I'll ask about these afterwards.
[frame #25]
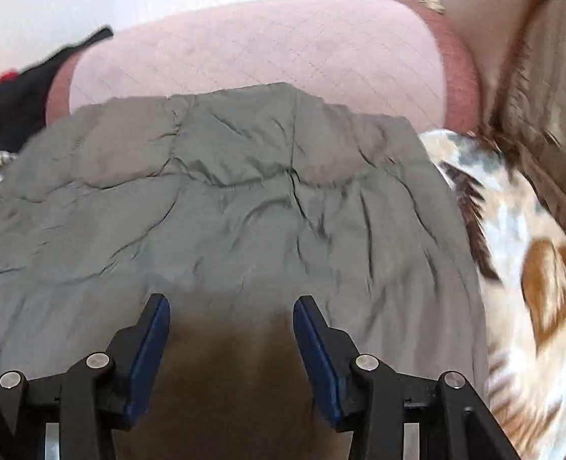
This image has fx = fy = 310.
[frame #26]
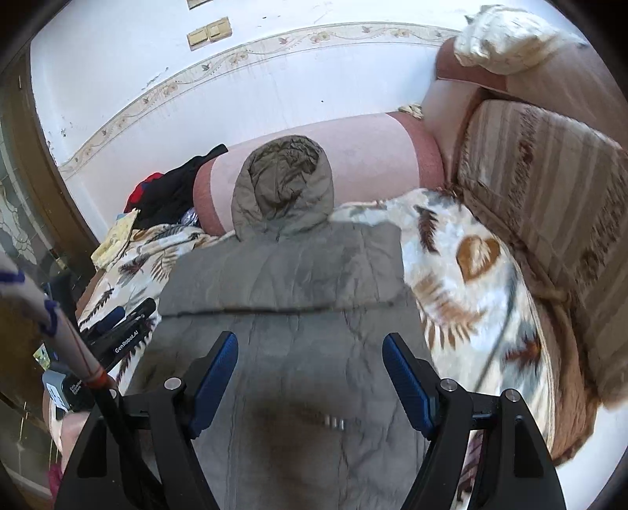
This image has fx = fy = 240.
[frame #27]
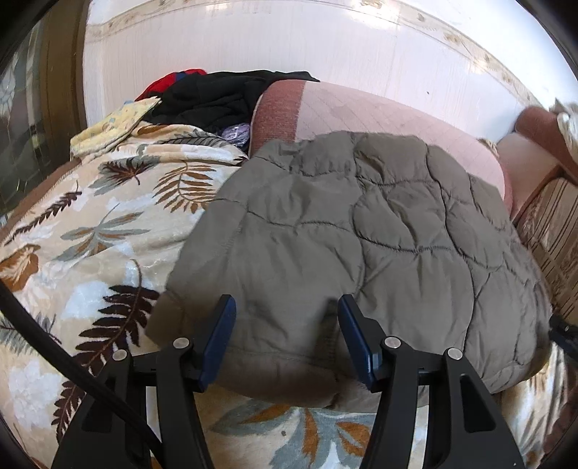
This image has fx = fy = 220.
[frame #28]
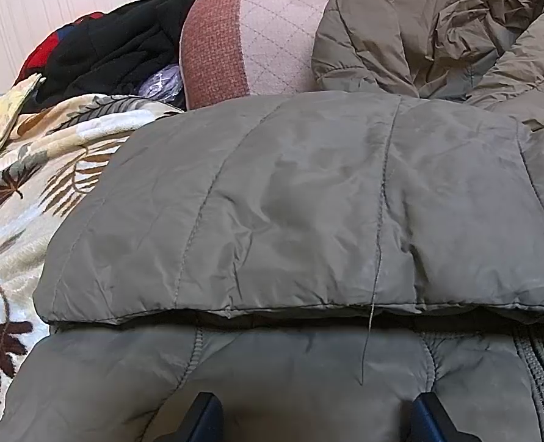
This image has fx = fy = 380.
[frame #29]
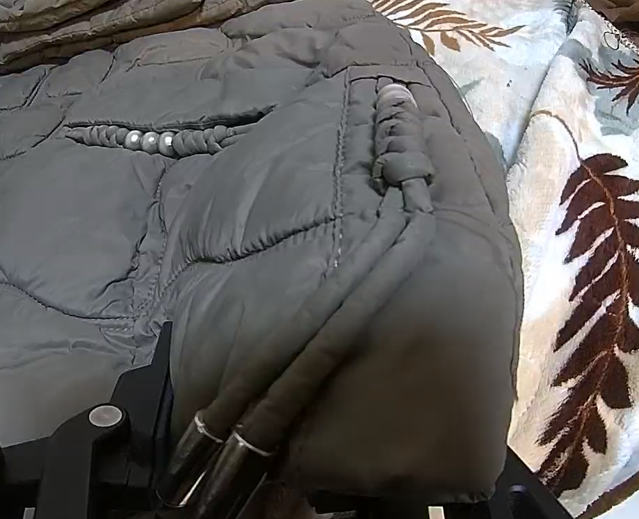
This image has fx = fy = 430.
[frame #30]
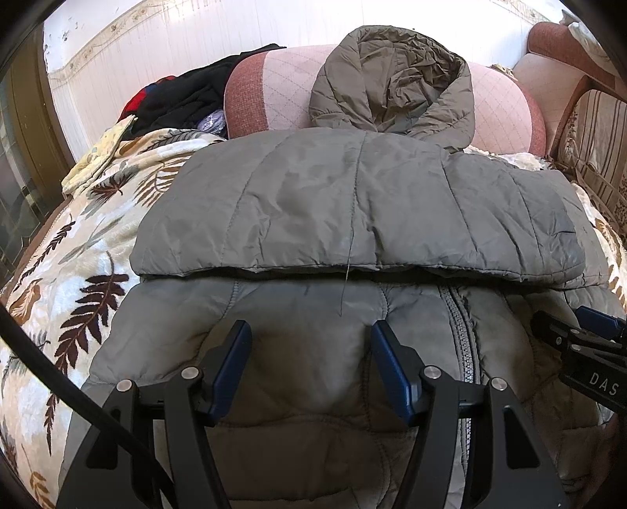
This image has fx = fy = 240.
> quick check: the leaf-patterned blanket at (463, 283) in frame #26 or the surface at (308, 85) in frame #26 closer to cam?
The leaf-patterned blanket at (463, 283) in frame #26.
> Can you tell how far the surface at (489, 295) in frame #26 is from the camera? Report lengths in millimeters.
353 millimeters.
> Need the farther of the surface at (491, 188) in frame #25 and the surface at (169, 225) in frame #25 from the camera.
The surface at (491, 188) in frame #25.
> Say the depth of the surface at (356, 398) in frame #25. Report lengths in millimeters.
71 millimeters.
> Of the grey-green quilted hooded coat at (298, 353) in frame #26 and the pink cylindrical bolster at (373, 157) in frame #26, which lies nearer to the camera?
The grey-green quilted hooded coat.
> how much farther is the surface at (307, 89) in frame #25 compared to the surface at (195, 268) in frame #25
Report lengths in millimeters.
252 millimeters.
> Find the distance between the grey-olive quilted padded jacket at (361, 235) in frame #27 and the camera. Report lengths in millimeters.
162 millimeters.
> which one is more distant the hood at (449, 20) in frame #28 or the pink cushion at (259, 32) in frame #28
The pink cushion.
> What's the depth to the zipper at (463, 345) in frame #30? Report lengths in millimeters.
115 millimeters.
